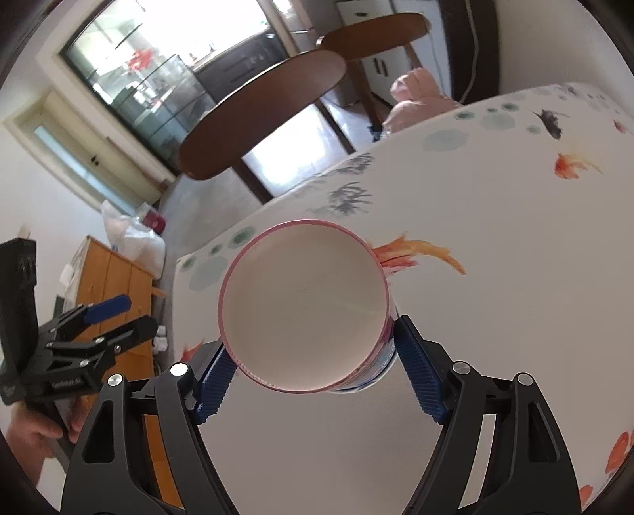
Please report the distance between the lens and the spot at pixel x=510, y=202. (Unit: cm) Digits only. 19.7
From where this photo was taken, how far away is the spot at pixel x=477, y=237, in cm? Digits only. 19.9
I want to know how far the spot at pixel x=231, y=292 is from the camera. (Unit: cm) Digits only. 9.1
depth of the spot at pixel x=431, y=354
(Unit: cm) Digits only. 7.9
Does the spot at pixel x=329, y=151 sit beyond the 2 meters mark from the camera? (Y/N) N
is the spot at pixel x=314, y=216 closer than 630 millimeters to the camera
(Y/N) Y
